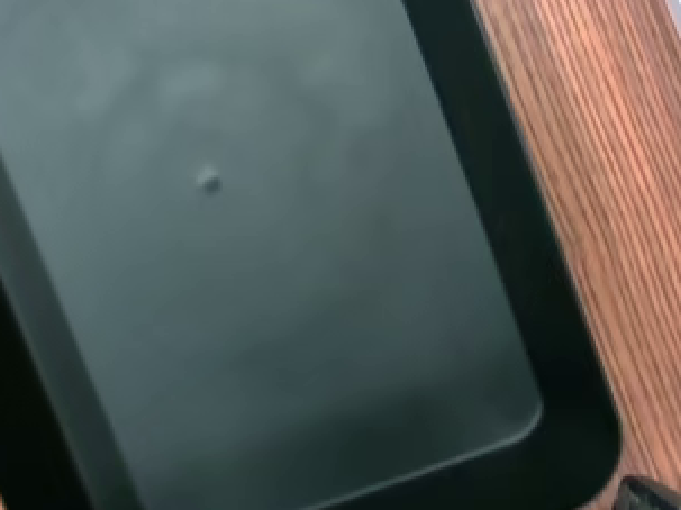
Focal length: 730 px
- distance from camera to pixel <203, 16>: 250 millimetres
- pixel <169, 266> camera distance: 257 millimetres
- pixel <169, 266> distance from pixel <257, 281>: 32 millimetres
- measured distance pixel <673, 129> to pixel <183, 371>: 191 millimetres
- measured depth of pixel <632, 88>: 262 millimetres
